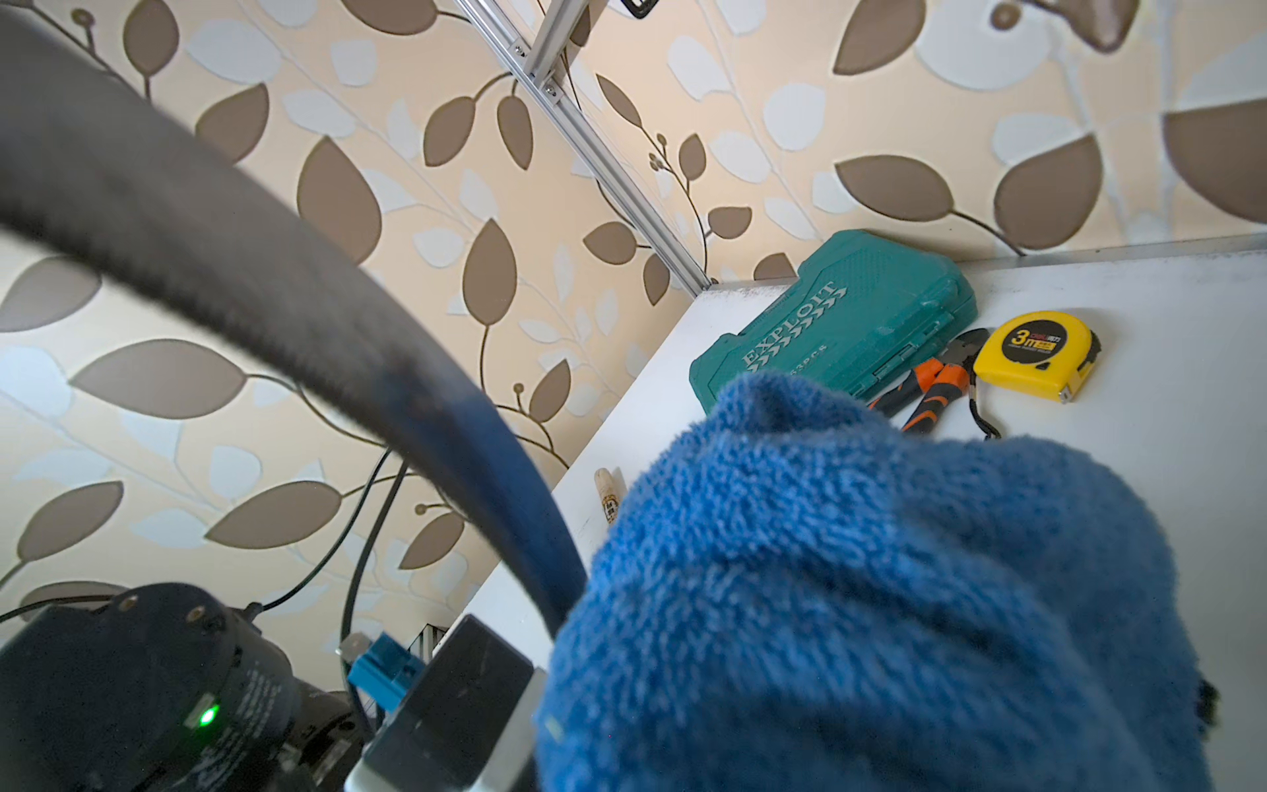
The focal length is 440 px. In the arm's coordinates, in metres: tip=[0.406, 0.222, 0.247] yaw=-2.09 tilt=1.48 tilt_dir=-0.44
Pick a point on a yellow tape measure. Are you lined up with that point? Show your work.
Yellow tape measure: at (1040, 353)
Spot straight below the gripper: (646, 640)
Error right in the picture ≈ 0.166 m
Error up in the picture ≈ 0.208 m
Picture right, in the arm's axes = (cos(yaw), sin(yaw)) = (cos(-2.09), sin(-2.09)) = (-0.496, -0.868)
Picture up, in the arm's axes = (-sin(yaw), cos(yaw)) = (0.868, -0.496)
Move = error right * picture right + error up * picture up = 0.166 * (-0.496, -0.868) + 0.208 * (0.868, -0.496) = (0.098, -0.247) m
Goal = tip + move = (0.406, 0.222) + (0.098, -0.247) = (0.504, -0.025) m
Distance to move = sqrt(0.098^2 + (-0.247)^2) = 0.266 m
Lined up (within 0.02 m)? 0.266 >= 0.02, so no
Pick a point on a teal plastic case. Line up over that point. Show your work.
Teal plastic case: at (877, 306)
Spot straight below the gripper: (646, 640)
Error right in the picture ≈ 0.111 m
Error up in the picture ≈ 0.305 m
Picture right, in the arm's axes = (cos(yaw), sin(yaw)) = (cos(-2.09), sin(-2.09)) = (-0.496, -0.868)
Picture up, in the arm's axes = (-sin(yaw), cos(yaw)) = (0.868, -0.496)
Move = error right * picture right + error up * picture up = 0.111 * (-0.496, -0.868) + 0.305 * (0.868, -0.496) = (0.210, -0.248) m
Goal = tip + move = (0.406, 0.222) + (0.210, -0.248) = (0.616, -0.026) m
Distance to move = sqrt(0.210^2 + (-0.248)^2) = 0.325 m
Lined up already (within 0.02 m)? 0.325 >= 0.02, so no
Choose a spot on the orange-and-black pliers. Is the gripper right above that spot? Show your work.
Orange-and-black pliers: at (939, 377)
Spot straight below the gripper: (646, 640)
Error right in the picture ≈ 0.114 m
Error up in the picture ≈ 0.240 m
Picture right, in the arm's axes = (cos(yaw), sin(yaw)) = (cos(-2.09), sin(-2.09)) = (-0.496, -0.868)
Picture up, in the arm's axes = (-sin(yaw), cos(yaw)) = (0.868, -0.496)
Move = error right * picture right + error up * picture up = 0.114 * (-0.496, -0.868) + 0.240 * (0.868, -0.496) = (0.152, -0.218) m
Goal = tip + move = (0.406, 0.222) + (0.152, -0.218) = (0.558, 0.004) m
Distance to move = sqrt(0.152^2 + (-0.218)^2) = 0.266 m
Lined up (within 0.02 m)? 0.266 >= 0.02, so no
